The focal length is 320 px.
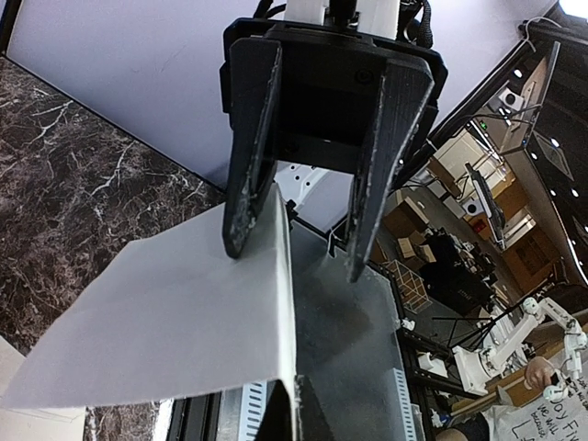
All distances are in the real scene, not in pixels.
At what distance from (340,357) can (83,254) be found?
468mm

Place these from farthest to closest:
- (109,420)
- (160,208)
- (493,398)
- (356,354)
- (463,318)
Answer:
1. (463,318)
2. (493,398)
3. (356,354)
4. (160,208)
5. (109,420)

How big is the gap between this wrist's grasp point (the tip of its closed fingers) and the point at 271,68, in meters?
0.111

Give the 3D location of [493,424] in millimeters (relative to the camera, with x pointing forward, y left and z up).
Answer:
(668, -625, -612)

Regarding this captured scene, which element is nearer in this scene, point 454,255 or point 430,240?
point 454,255

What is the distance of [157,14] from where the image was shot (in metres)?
0.493

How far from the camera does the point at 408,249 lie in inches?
126.93

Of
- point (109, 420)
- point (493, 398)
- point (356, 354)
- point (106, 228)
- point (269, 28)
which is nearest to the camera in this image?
point (269, 28)

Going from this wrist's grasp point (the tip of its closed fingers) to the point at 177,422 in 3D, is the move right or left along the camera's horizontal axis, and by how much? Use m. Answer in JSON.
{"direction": "left", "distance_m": 0.128}

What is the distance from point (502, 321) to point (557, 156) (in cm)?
273.6

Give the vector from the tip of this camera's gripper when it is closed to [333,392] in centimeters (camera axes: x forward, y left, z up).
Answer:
(38.4, -7.6, -23.5)

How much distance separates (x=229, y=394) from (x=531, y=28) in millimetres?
866

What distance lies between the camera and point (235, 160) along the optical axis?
0.096 meters

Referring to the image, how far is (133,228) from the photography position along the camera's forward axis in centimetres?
44.7

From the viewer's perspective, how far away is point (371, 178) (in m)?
0.094

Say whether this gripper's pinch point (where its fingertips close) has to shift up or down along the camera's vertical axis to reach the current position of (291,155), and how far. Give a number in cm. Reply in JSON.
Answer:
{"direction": "up", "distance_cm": 8.8}

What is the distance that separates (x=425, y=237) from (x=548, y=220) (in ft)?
8.508

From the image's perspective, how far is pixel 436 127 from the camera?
2.060ft

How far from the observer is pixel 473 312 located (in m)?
3.338

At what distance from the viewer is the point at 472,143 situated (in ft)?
13.470

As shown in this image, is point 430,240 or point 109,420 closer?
point 109,420

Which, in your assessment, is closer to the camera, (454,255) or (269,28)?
(269,28)

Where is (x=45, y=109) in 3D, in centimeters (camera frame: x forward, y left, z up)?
(45.6, 46.2, 21.5)

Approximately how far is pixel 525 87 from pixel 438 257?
9.707ft

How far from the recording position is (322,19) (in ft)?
0.491

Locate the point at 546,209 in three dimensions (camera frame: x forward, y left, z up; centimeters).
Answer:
(385.1, -415.4, 18.9)

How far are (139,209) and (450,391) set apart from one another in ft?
2.842
